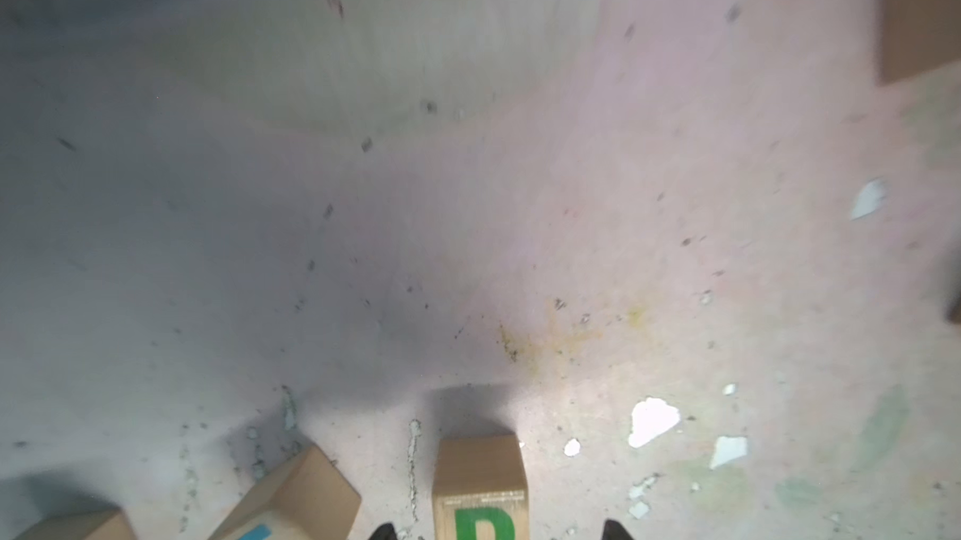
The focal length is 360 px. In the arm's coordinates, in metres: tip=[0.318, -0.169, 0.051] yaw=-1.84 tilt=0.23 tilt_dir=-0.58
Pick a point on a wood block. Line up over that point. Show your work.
Wood block: pixel (479, 493)
Going straight down, the gripper lands at: (496, 497)
Error right in the image ≈ -0.004 m
Error up in the image ≈ 0.001 m
Image right, in the arm's axes = (cos(yaw), sin(yaw)) = (cos(-1.84), sin(-1.84)) = (-0.266, -0.964)
Image up, in the arm's axes = (-sin(yaw), cos(yaw)) = (0.964, -0.266)
Move = error right × image right + error up × image up = -0.004 × (-0.266, -0.964) + 0.001 × (0.964, -0.266) = (0.002, 0.004) m
Target = tip + move = (0.318, -0.169) + (0.002, 0.004) = (0.320, -0.165) m
Distance to move = √(0.002² + 0.004²) = 0.004 m
Lined up to begin with (within 0.02 m)? 0.004 < 0.02, so yes
